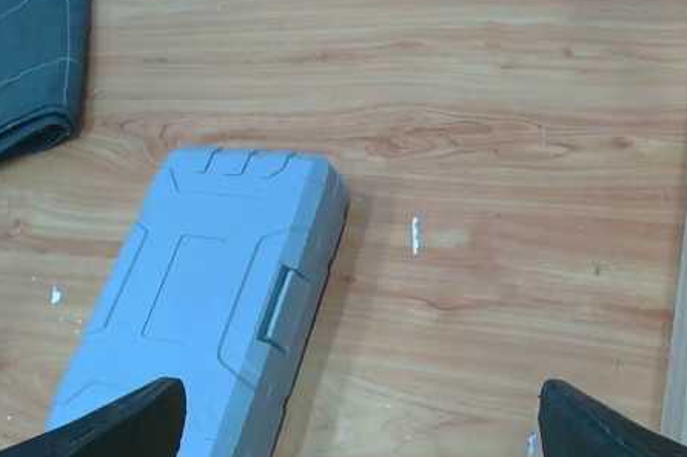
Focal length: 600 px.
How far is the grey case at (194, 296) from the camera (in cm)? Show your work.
True size ≈ 12.0 cm
Opposite edges: (115, 263), (305, 343)
Size in the image = √((305 − 115)² + (343 − 263)²) = 206 px
Depth = focal length × true size / size in the image = 600 × 12.0 / 206 = 35.0 cm
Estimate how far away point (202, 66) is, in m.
0.473
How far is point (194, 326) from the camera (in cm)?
31.3
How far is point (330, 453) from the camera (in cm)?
32.1
